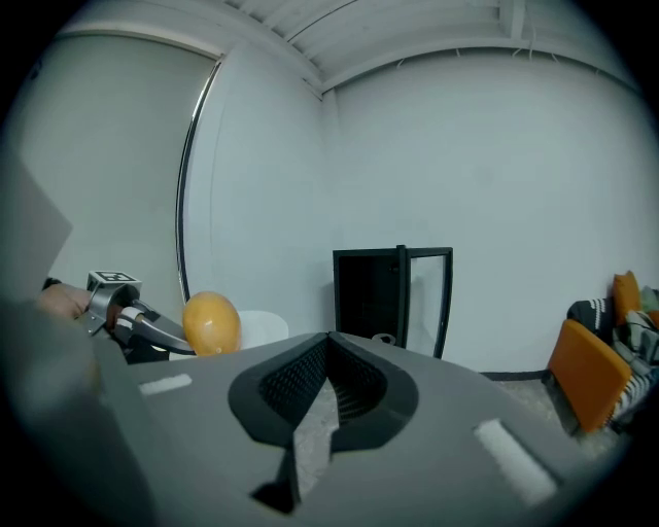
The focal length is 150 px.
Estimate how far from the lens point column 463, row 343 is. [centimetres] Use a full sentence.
Point column 463, row 343 has a depth from the camera of 78.1 centimeters.
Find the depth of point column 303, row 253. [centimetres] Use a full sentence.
From where the picture was taken, point column 303, row 253 is about 105.9 centimeters away.
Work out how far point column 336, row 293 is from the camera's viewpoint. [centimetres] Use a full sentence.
In this image, the depth of point column 336, row 293 is roughly 83.7 centimeters.
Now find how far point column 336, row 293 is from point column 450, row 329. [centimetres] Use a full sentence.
The 3D distance between point column 450, row 329 and point column 336, row 293 comes to 81.9 centimeters.
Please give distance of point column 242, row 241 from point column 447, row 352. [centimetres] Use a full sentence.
The 3D distance between point column 242, row 241 and point column 447, row 352 comes to 147.5 centimeters.
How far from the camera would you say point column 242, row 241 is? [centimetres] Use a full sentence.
In this image, the depth of point column 242, row 241 is roughly 74.2 centimeters.
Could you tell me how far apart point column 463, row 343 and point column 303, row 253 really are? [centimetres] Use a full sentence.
In the real scene, point column 463, row 343 and point column 303, row 253 are separated by 127.3 centimeters, point to point.
